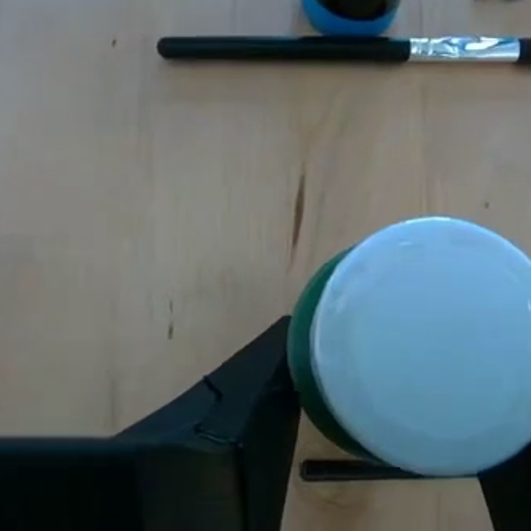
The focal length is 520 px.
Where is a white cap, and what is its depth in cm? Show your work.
Position in the image: (431, 332)
Opposite edges: (407, 469), (455, 220)
Size in pixels = √((455 - 407)² + (469 - 220)²) = 254 px
Real size ≈ 2.7 cm
Depth = focal length · real size / size in pixels = 520 · 2.7 / 254 = 5.5 cm
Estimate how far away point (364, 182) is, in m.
0.170
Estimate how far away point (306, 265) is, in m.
0.161
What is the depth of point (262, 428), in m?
0.067
